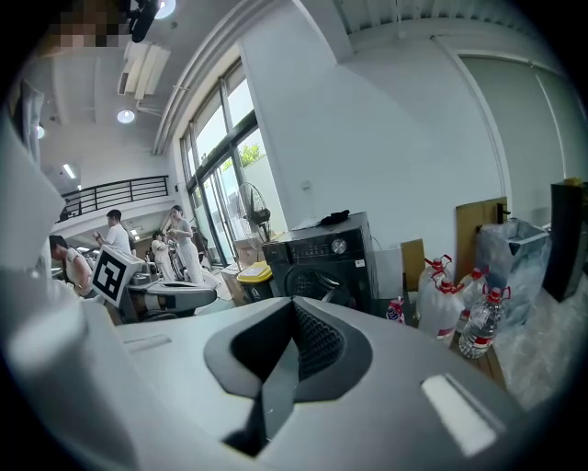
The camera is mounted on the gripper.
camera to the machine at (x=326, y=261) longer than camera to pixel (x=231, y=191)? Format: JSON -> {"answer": false}
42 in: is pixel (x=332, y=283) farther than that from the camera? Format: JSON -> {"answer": false}
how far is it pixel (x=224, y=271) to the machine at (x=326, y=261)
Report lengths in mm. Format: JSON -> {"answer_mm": 1648}
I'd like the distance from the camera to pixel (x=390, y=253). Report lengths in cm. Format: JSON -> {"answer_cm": 99.6}
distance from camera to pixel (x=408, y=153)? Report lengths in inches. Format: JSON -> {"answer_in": 35.1}
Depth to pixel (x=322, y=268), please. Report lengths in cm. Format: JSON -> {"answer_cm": 69.1}
